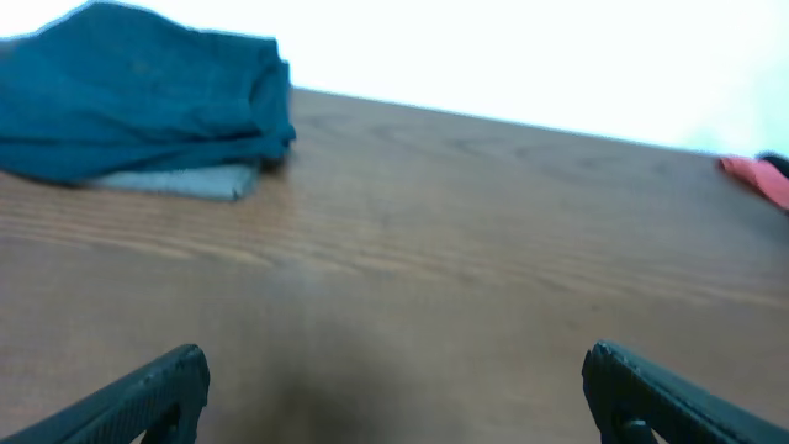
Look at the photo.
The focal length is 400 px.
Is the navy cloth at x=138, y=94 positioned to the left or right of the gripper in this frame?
left
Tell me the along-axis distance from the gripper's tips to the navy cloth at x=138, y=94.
33.6 cm
